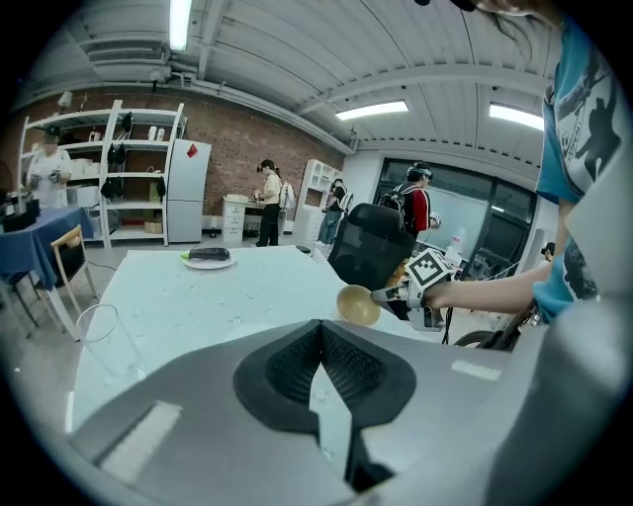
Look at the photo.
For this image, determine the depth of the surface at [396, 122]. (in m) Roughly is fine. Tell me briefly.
Depth: 2.1 meters.
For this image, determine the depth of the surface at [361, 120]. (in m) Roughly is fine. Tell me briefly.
Depth: 2.4 meters.
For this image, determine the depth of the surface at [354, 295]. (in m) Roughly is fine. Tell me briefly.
Depth: 0.4 meters.
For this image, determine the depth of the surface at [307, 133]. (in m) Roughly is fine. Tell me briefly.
Depth: 3.0 meters.
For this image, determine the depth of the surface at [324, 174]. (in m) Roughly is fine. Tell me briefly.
Depth: 3.5 meters.
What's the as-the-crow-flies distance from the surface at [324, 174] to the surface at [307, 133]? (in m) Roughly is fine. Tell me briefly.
I'd say 1.1 meters.
